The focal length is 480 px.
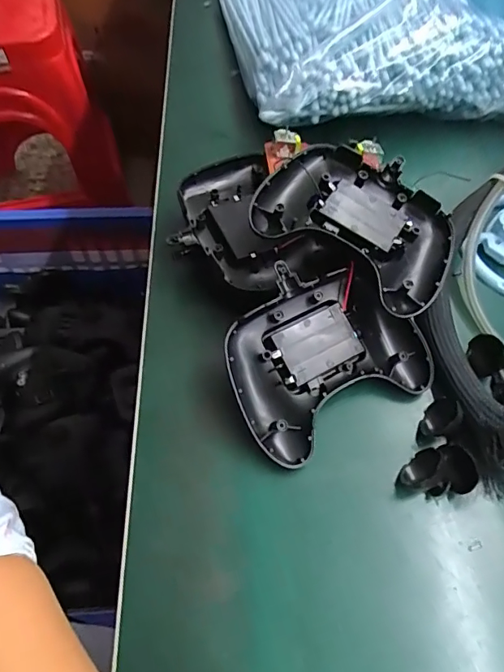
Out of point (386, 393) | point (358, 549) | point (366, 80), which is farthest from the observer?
point (366, 80)

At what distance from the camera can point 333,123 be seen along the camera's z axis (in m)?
0.414

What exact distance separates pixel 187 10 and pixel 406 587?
61.1 centimetres

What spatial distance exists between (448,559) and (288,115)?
0.337m

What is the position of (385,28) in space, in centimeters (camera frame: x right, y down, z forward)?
(11.1, -25.5, 41.1)

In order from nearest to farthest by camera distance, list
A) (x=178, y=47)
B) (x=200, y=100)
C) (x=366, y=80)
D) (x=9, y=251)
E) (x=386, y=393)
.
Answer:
(x=386, y=393)
(x=366, y=80)
(x=178, y=47)
(x=200, y=100)
(x=9, y=251)

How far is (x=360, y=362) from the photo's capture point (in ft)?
0.984

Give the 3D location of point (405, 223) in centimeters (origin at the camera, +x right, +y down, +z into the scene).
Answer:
(9.8, -7.2, 31.2)

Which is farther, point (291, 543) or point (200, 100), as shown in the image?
point (200, 100)

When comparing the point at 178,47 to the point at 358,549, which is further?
the point at 178,47

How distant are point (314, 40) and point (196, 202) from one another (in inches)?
8.21

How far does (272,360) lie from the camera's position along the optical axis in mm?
285

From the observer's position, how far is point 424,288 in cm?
29.5

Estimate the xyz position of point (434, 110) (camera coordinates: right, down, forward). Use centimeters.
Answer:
(16.2, -20.0, 43.6)

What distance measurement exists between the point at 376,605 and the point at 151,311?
0.220 metres

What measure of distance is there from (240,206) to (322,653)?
0.908 feet

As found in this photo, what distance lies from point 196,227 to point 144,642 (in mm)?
243

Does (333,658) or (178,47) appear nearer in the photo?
(333,658)

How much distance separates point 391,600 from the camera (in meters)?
0.243

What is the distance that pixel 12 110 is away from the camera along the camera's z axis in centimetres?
110.9

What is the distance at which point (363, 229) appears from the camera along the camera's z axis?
306 millimetres

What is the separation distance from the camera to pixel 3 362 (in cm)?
74.1

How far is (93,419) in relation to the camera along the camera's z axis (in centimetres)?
73.8
